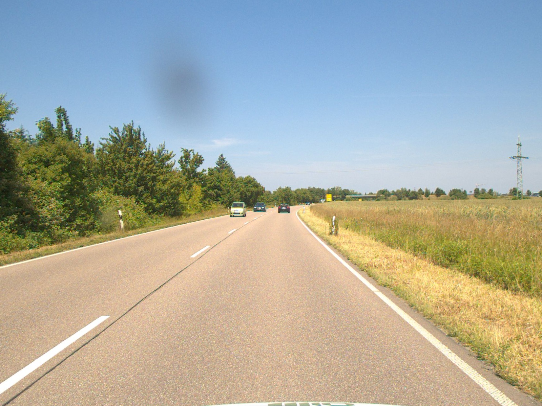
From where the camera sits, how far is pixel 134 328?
22.0 feet

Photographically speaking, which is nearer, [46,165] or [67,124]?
[46,165]

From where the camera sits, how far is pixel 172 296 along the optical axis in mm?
8917

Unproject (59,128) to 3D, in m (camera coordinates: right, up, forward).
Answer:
(-10.49, 3.53, 27.34)

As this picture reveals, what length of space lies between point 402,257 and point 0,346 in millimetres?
11448

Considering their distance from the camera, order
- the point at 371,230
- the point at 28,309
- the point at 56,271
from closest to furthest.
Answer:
the point at 28,309 → the point at 56,271 → the point at 371,230

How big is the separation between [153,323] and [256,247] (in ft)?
38.7

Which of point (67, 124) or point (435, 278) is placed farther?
point (67, 124)

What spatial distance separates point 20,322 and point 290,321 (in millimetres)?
3450

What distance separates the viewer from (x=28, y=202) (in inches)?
805

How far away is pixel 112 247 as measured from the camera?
60.7 feet

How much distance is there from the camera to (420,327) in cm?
683

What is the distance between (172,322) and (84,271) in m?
5.87

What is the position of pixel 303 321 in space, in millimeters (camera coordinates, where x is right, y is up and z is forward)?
(417, -1479, 7137)

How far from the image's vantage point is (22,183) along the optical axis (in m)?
20.1

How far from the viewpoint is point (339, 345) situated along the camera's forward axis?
19.5ft

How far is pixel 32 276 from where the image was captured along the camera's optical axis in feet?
37.2

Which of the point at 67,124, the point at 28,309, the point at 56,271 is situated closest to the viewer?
the point at 28,309

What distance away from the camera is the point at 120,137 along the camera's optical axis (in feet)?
142

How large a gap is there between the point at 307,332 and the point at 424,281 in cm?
437

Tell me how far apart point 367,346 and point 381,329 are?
3.03ft

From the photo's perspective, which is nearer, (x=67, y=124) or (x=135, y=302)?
(x=135, y=302)

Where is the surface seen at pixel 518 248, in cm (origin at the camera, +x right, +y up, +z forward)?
(456, -80, 1001)
